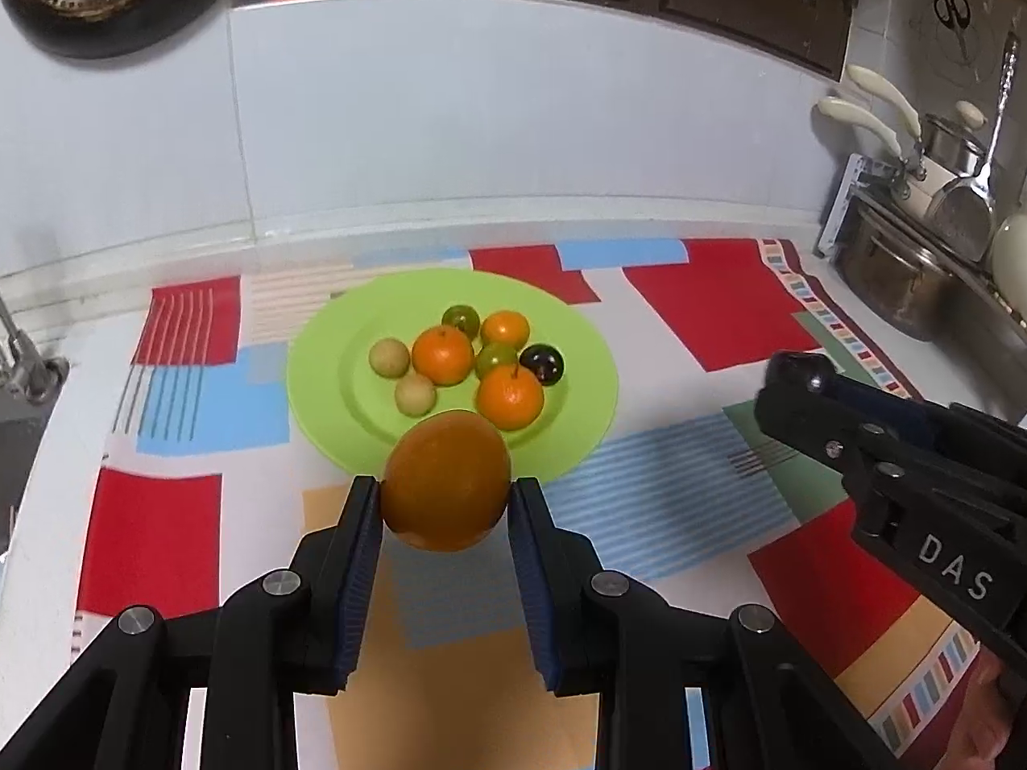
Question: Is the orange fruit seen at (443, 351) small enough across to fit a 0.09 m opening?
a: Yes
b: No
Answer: a

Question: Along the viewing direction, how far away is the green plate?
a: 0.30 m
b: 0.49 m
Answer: a

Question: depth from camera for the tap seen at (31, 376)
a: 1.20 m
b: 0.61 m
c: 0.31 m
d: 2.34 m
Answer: c

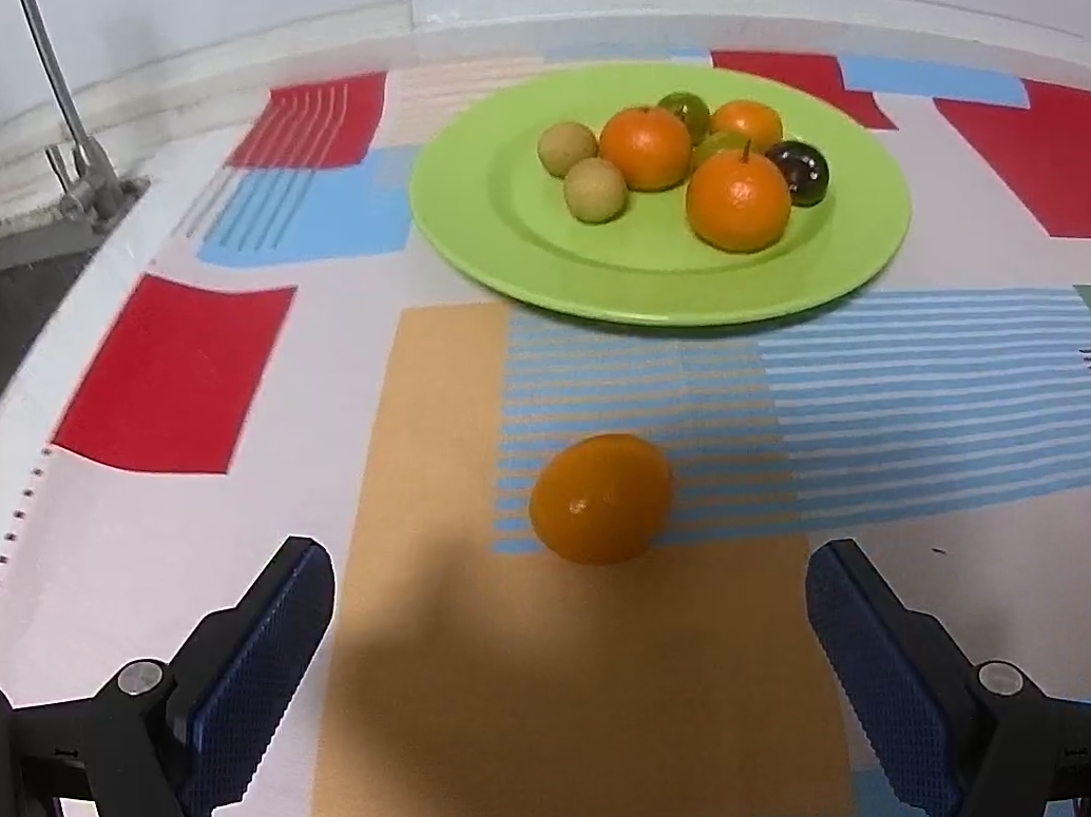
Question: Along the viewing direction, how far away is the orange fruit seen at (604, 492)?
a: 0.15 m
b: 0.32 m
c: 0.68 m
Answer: a

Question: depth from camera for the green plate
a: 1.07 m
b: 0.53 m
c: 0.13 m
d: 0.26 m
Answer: d

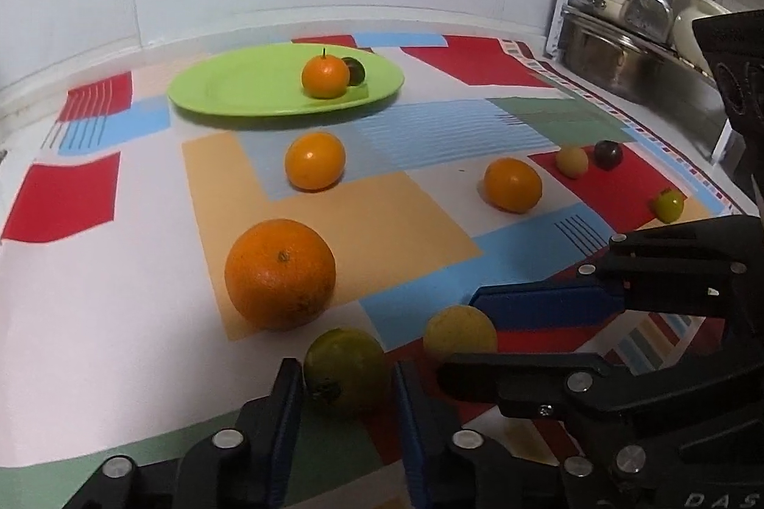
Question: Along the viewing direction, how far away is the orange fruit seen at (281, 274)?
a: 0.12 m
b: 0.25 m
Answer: a

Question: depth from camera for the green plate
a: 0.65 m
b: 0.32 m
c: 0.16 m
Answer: b

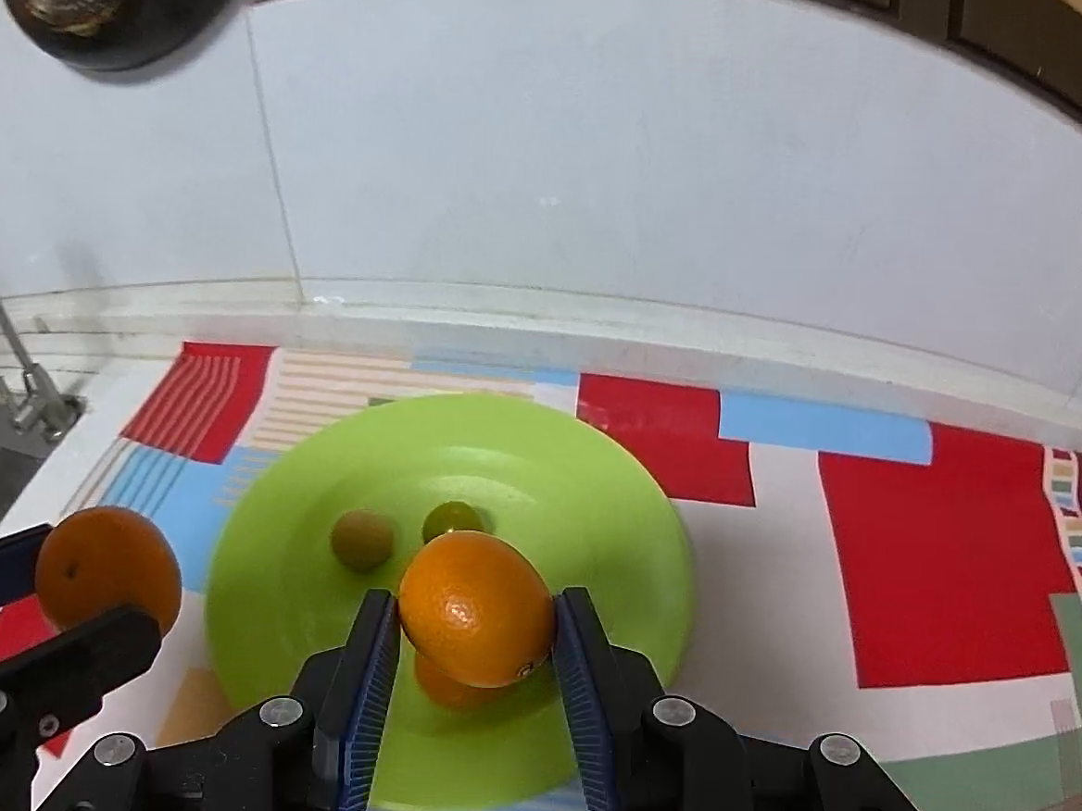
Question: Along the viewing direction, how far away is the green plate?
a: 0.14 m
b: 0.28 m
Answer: b

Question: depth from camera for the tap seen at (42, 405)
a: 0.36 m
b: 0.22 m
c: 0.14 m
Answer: a

